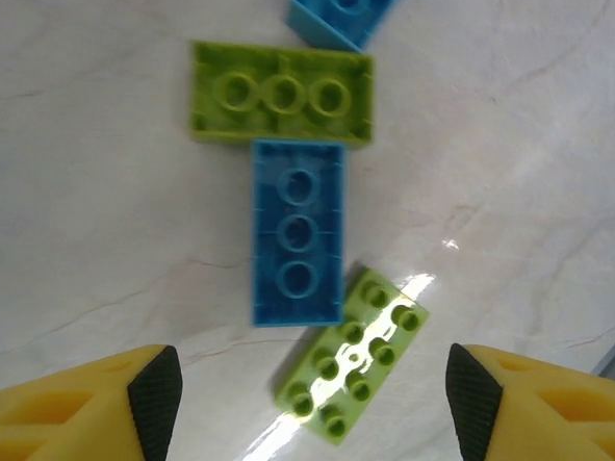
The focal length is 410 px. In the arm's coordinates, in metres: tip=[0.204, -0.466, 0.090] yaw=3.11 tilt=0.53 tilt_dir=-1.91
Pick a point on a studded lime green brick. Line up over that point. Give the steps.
Studded lime green brick: pixel (353, 369)
Going straight down, the gripper lands at: (288, 322)
Gap right in the picture ~ 0.026 m
Gap up in the picture ~ -0.022 m
Picture right, in the arm's axes = (cos(yaw), sin(yaw)) = (cos(3.11), sin(3.11)) = (-1.000, 0.032)
Picture up, in the arm's axes = (-sin(yaw), cos(yaw)) = (-0.032, -1.000)
Move = gap right * picture right + gap up * picture up = 0.026 * (-1.000, 0.032) + (-0.022) * (-0.032, -1.000) = (-0.025, 0.023) m
Goal = tip + move = (0.204, -0.466) + (-0.025, 0.023) = (0.179, -0.443) m
Length of the move = sqrt((-0.025)**2 + 0.023**2) = 0.034 m
Lined up before the move (within 0.02 m)? 0.034 >= 0.02, so no
